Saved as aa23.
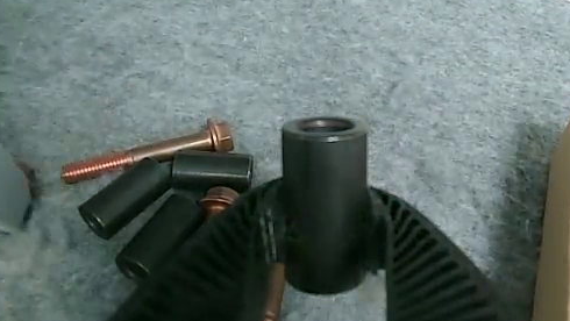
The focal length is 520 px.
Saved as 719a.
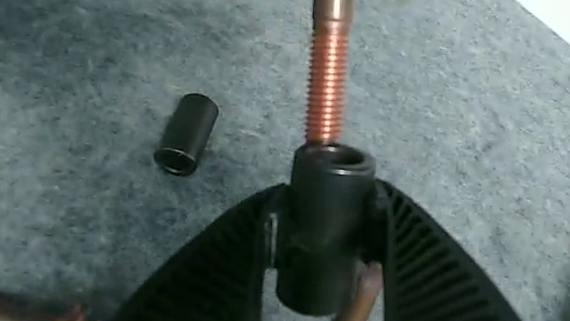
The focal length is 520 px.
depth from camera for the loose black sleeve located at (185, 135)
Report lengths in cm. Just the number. 21.3
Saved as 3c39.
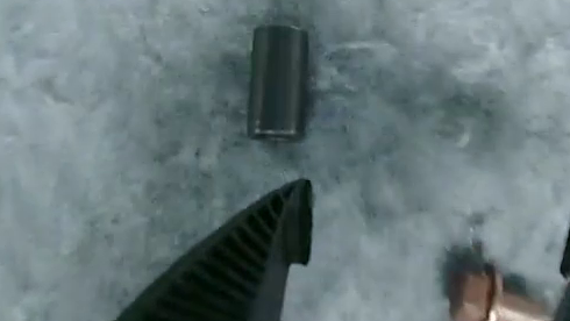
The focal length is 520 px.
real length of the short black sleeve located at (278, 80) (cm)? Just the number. 3.5
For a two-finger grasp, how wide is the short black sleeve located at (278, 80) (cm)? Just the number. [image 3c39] 1.8
